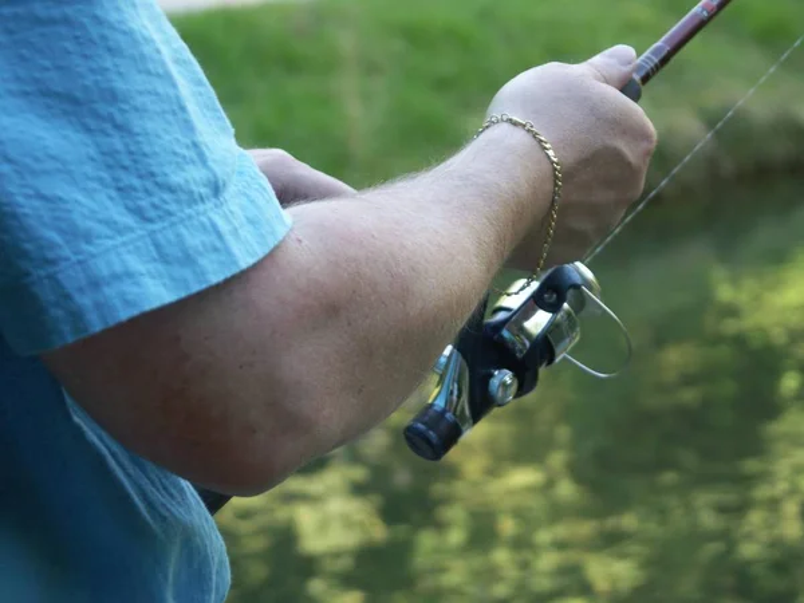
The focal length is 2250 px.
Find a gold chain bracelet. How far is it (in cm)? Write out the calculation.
Location: (555, 188)
Edge pixels: (525, 122), (536, 278)
Apparent size = √((536 − 525)² + (278 − 122)²) = 156 px
Actual size ≈ 6.7 cm
Distance = focal length × actual size / apparent size = 2250 × 6.7 / 156 = 96.6 cm
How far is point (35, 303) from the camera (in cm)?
78.0
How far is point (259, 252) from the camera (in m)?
0.82
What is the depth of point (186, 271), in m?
0.79
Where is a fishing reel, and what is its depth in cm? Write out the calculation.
Location: (507, 354)
Edge pixels: (408, 445), (592, 276)
Apparent size = √((592 − 408)² + (445 − 276)²) = 250 px
Actual size ≈ 13.9 cm
Distance = focal length × actual size / apparent size = 2250 × 13.9 / 250 = 125.1 cm
